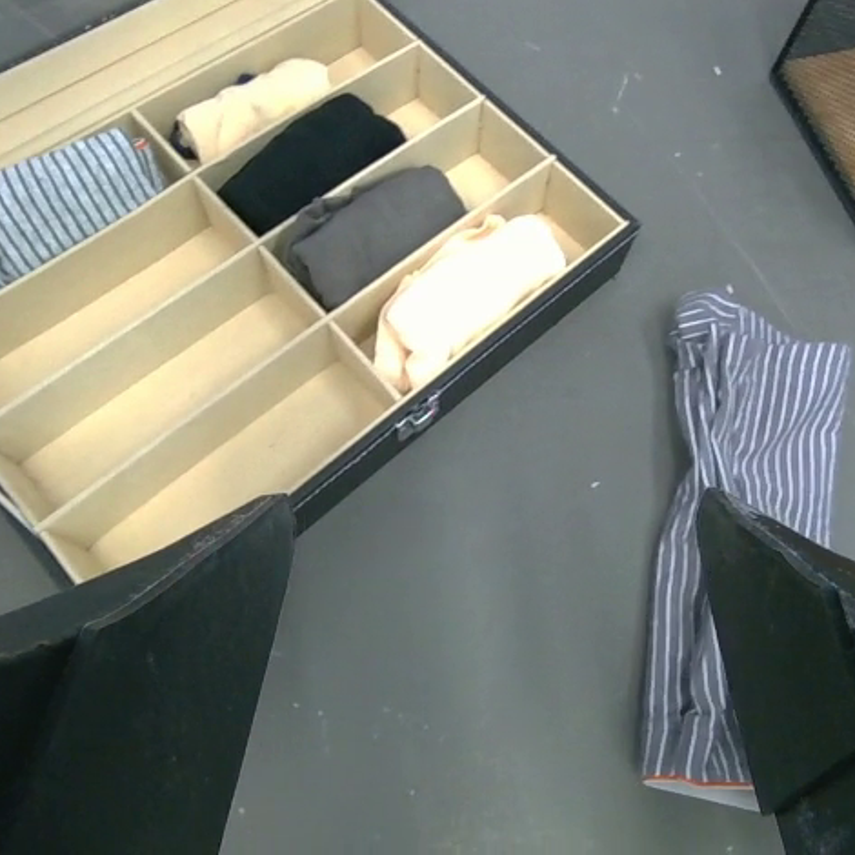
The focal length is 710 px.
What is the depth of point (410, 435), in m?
0.38
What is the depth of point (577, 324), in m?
0.42
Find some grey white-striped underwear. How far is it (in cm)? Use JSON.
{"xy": [759, 392], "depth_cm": 41.9}
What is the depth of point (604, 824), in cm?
33.0
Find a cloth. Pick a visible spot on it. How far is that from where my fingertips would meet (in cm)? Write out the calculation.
Where the fingertips would meet: at (492, 511), depth ~ 14.9 cm
Cloth: at (31, 210), depth ~ 34.9 cm
Ahead = object depth - fingertip depth = 34.9 - 14.9 = 20.0 cm
Right of the fingertips ~ -22.7 cm
Down from the fingertips ~ -12.3 cm
Total distance = sqrt(ahead**2 + right**2 + down**2) = sqrt(20.0**2 + (-22.7)**2 + (-12.3)**2) = 32.7 cm
